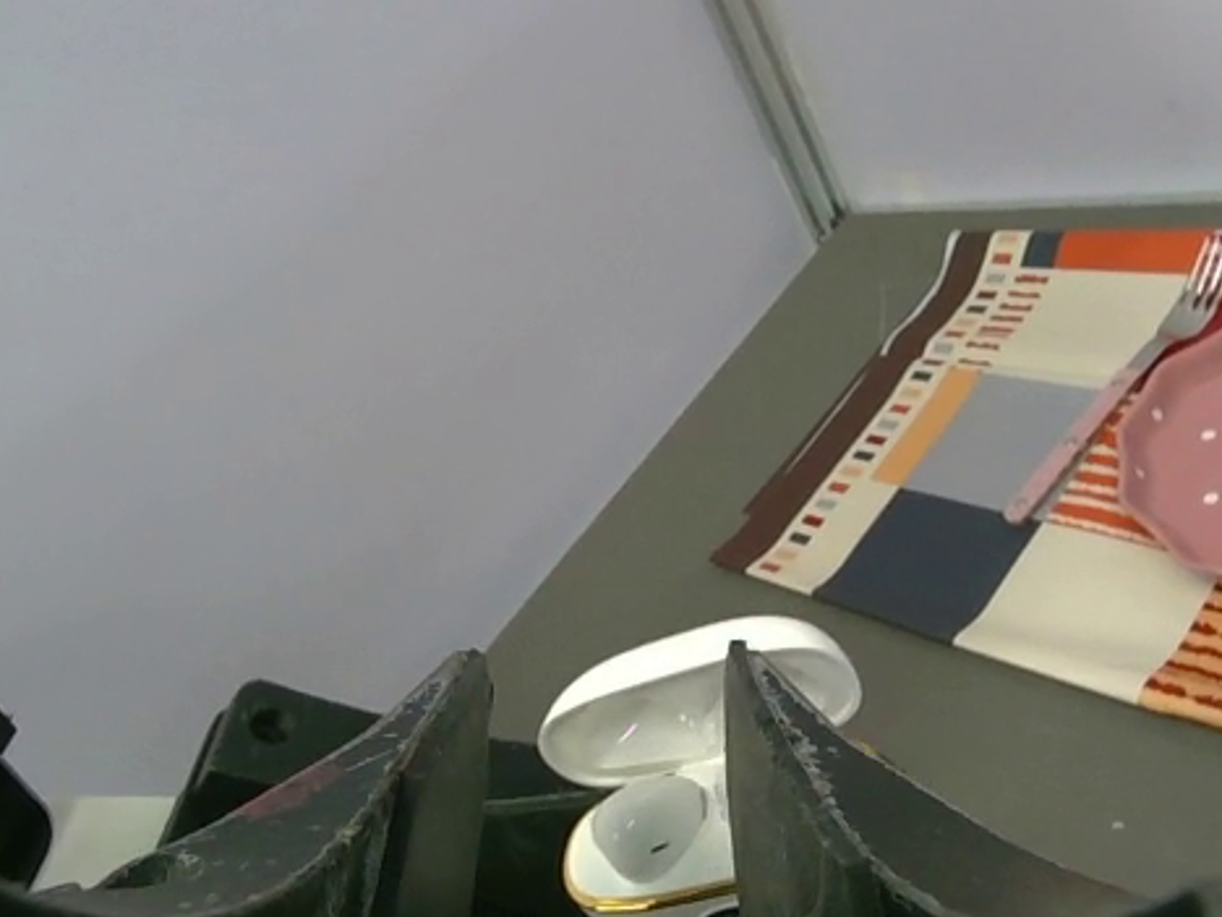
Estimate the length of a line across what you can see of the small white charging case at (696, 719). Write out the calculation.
Physical size ≈ 5.2 cm
Endpoints: (581, 905), (761, 617)
Apparent size = √((761 - 581)² + (905 - 617)²) = 340 px
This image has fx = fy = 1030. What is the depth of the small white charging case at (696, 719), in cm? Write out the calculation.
Depth = focal length · physical size / apparent size = 1030 · 5.2 / 340 = 15.8 cm
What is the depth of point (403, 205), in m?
0.649
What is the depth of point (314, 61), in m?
0.596
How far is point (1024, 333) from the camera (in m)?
0.640
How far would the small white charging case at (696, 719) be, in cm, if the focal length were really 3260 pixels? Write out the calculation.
Depth = focal length · physical size / apparent size = 3260 · 5.2 / 340 = 49.9 cm
